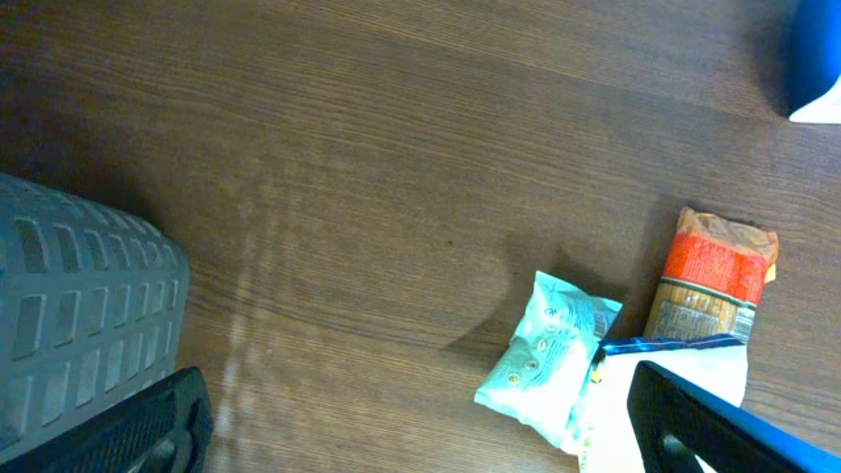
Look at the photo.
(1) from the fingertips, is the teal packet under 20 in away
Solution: yes
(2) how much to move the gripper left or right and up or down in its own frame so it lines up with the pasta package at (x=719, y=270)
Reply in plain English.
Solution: To center the pasta package at (x=719, y=270) on the tool axis, the gripper moves 9.8 in right and 4.2 in down.
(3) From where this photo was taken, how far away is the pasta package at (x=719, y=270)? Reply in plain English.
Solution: Close to 13.9 in.
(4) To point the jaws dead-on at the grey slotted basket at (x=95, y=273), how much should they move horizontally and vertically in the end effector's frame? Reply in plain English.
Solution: It's 6.8 in left and 1.7 in down in the gripper's frame.
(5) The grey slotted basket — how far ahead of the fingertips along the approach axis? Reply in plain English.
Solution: Approx. 4.8 in.
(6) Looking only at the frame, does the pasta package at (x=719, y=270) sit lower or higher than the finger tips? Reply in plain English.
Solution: In the frame, the pasta package at (x=719, y=270) appears higher than the finger tips.
